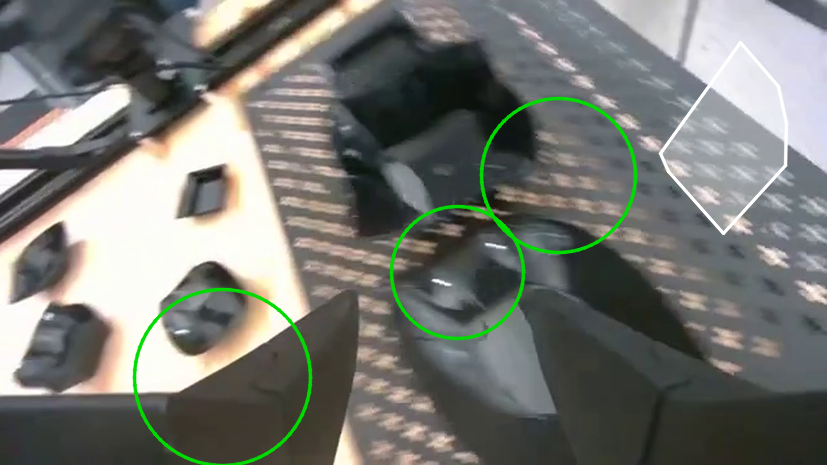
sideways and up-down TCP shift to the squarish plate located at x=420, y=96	Left 5 millimetres, then up 47 millimetres
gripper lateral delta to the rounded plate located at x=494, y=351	Right 20 millimetres
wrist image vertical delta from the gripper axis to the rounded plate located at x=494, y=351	Down 37 millimetres
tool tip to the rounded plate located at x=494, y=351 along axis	32 millimetres
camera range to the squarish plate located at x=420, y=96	215 millimetres
